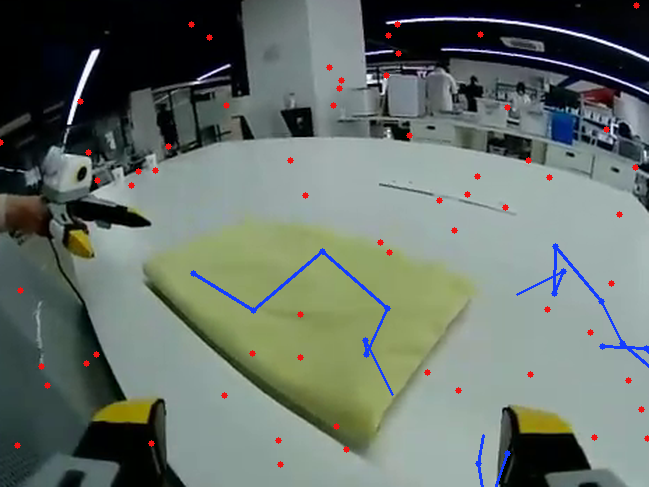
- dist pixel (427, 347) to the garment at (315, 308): 11 centimetres
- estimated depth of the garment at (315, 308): 26 centimetres
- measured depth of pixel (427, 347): 21 centimetres
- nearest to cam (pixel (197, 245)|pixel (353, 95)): pixel (197, 245)
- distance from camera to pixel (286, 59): 263 centimetres
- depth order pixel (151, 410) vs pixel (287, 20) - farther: pixel (287, 20)
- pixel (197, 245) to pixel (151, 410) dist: 36 centimetres
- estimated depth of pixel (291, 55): 256 centimetres
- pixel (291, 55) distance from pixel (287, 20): 43 centimetres
